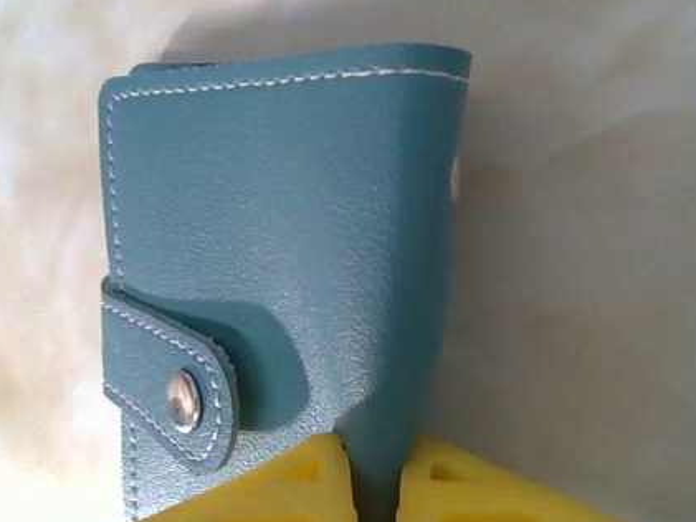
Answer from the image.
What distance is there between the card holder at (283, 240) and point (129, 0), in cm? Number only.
7.3

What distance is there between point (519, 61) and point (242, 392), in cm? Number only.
6.4

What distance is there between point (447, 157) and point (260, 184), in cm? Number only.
2.8

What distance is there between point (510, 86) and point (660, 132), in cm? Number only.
2.2

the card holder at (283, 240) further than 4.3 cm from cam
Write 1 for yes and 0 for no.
1

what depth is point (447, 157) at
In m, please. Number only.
0.077

